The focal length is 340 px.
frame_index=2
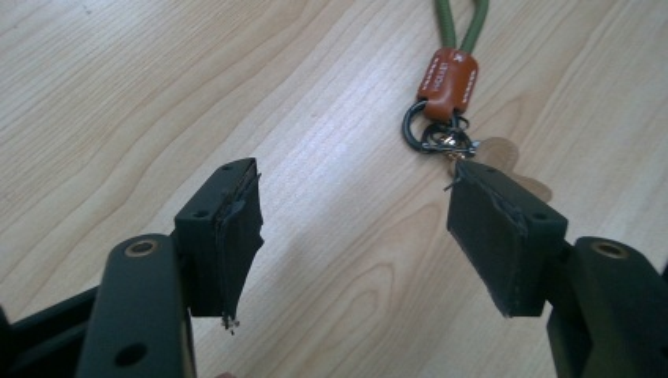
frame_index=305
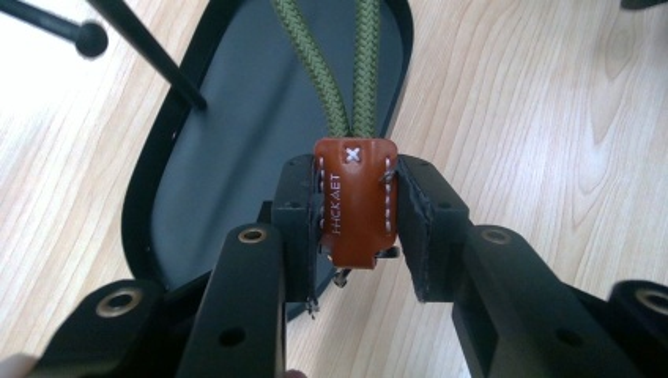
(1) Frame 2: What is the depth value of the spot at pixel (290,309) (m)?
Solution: Approx. 0.149 m.
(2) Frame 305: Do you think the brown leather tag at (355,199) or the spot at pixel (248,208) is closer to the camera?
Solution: The brown leather tag at (355,199).
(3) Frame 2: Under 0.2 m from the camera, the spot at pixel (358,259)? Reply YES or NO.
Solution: YES.
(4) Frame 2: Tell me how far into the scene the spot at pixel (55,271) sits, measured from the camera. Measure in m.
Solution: Approx. 0.148 m.
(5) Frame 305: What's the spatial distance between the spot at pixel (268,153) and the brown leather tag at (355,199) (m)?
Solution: Approx. 0.182 m.
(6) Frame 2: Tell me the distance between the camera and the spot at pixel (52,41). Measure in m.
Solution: Approx. 0.181 m.
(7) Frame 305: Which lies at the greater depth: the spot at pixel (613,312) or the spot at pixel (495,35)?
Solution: The spot at pixel (495,35).
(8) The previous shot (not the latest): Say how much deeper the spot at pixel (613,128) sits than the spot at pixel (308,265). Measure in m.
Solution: Approx. 0.030 m.
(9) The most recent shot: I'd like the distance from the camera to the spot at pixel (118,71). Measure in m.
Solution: Approx. 0.274 m.
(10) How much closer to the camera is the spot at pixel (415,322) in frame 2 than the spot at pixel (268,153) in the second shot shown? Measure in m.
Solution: 0.119 m.
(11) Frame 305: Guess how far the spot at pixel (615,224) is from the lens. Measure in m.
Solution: Approx. 0.267 m.
